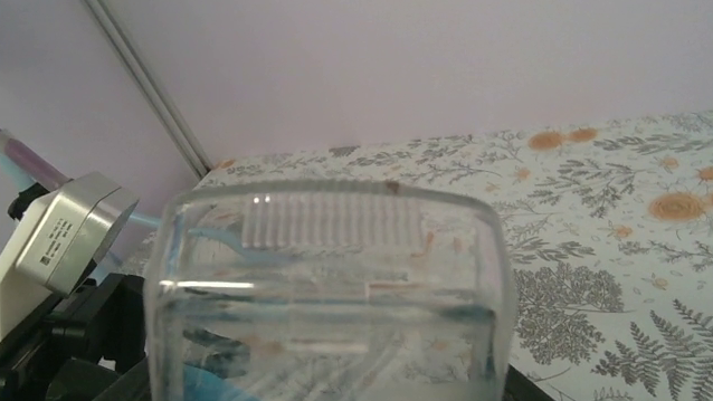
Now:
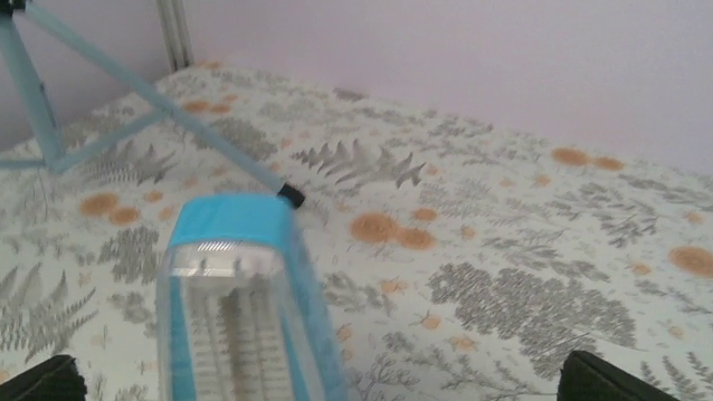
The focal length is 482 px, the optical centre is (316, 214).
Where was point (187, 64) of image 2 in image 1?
[208, 170]
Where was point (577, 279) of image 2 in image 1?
[564, 261]
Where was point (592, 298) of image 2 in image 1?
[580, 275]
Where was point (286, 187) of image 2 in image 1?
hidden
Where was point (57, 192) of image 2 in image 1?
hidden
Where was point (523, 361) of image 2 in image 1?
[524, 353]
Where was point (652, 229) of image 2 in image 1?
[630, 188]
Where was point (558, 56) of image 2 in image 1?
[498, 60]
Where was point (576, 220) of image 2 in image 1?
[558, 203]
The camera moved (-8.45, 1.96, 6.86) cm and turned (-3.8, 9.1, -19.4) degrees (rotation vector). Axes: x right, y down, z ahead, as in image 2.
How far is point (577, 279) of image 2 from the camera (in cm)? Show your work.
In image 1: (564, 261)
Lens distortion: small
Corrected for the turn = (564, 261) rotated by (3.8, -9.1, 19.4) degrees = (452, 289)
Disparity in x = 452 − 577 = -125 px
Pixels from centre = 452 − 316 = 136 px
Depth = (focal length × move right − pixels from centre × move ahead) ÷ disparity = (482 × (-8.45) − 136 × 6.86) ÷ (-125) = (-4072.9 − 932.96) ÷ (-125) = -5005.86 ÷ (-125) = 40.0 cm
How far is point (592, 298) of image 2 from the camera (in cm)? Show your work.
In image 1: (580, 275)
Lens distortion: small
Corrected for the turn = (580, 275) rotated by (3.8, -9.1, 19.4) degrees = (460, 306)
Disparity in x = 460 − 592 = -132 px
Pixels from centre = 460 − 316 = 144 px
Depth = (focal length × move right − pixels from centre × move ahead) ÷ disparity = (482 × (-8.45) − 144 × 6.86) ÷ (-132) = (-4072.9 − 987.84) ÷ (-132) = -5060.74 ÷ (-132) = 38.3 cm
